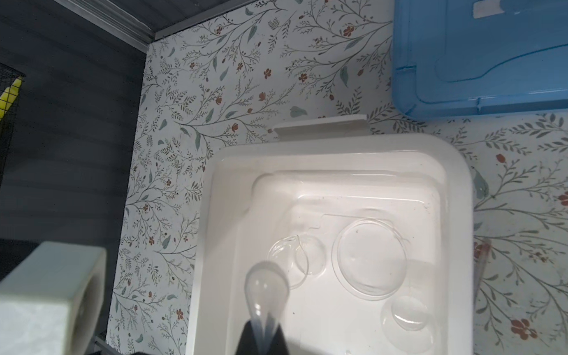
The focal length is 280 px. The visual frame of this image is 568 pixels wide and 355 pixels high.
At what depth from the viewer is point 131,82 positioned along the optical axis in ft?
2.323

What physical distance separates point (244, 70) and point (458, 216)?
0.441 meters

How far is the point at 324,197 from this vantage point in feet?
1.344

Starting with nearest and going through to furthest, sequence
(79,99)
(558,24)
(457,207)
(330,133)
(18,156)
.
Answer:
(457,207)
(330,133)
(558,24)
(18,156)
(79,99)

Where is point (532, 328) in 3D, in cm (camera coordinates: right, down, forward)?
(23.9, 13.7, 28.8)

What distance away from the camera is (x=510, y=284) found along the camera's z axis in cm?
30.0

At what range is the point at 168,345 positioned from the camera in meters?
0.525

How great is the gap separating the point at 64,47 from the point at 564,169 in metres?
0.855

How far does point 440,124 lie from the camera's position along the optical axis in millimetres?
351

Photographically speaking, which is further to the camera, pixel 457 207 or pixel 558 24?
pixel 558 24

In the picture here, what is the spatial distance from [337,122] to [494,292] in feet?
0.784

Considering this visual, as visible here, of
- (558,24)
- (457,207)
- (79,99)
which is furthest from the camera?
(79,99)

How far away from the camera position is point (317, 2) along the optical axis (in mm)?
462

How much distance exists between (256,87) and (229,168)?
25.6 cm

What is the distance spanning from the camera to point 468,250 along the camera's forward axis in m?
0.177

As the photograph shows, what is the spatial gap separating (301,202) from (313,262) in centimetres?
8.5

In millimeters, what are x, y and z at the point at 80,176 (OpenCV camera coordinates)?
(-474, -3, 608)

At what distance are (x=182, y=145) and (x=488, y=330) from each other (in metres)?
0.557

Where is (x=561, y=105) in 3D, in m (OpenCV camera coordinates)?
(0.275, -0.068, 0.298)

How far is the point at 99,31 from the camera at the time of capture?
2.098 feet

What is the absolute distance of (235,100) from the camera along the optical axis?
1.718ft

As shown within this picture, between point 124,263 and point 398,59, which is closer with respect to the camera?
point 398,59

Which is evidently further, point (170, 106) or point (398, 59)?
point (170, 106)
